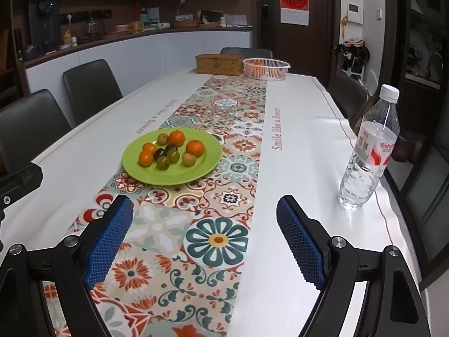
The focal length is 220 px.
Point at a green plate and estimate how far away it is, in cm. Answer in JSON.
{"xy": [177, 174], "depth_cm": 42.2}
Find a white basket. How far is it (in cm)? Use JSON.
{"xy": [257, 68], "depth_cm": 102.4}
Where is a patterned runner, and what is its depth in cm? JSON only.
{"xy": [169, 289], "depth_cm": 22.1}
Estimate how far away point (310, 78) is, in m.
1.11
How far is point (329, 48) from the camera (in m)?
2.01
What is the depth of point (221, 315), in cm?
18.9
